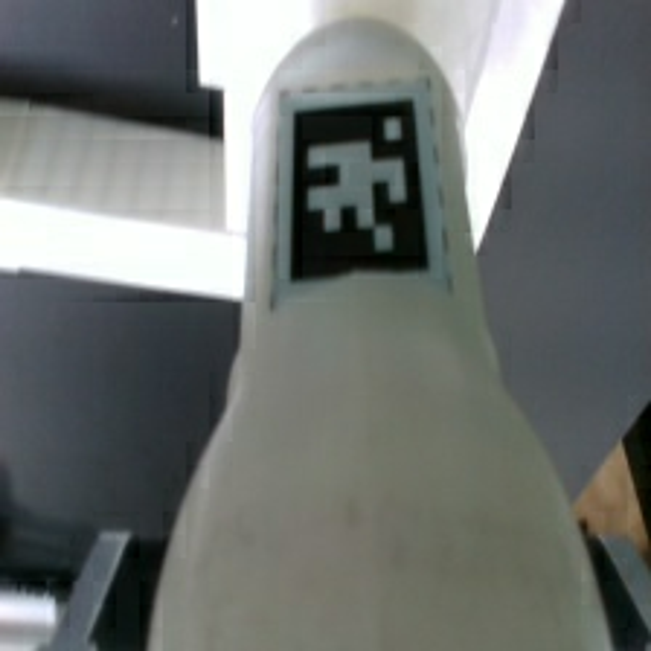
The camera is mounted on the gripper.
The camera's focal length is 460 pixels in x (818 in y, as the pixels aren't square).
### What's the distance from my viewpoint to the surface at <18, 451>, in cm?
29.6

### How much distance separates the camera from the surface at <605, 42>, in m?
0.172

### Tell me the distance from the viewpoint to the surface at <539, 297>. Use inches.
9.4

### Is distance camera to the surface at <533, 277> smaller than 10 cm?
No.

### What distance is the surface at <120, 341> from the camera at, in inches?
9.7

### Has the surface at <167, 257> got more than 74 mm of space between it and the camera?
Yes.

